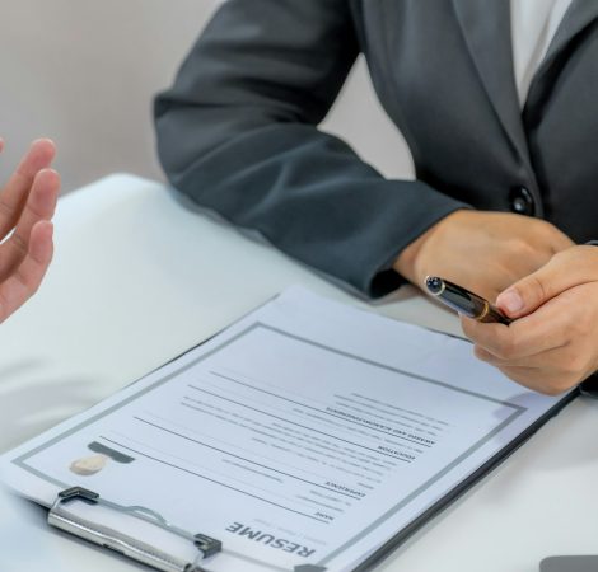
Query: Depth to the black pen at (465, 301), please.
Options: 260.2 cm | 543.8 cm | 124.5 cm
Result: 124.5 cm
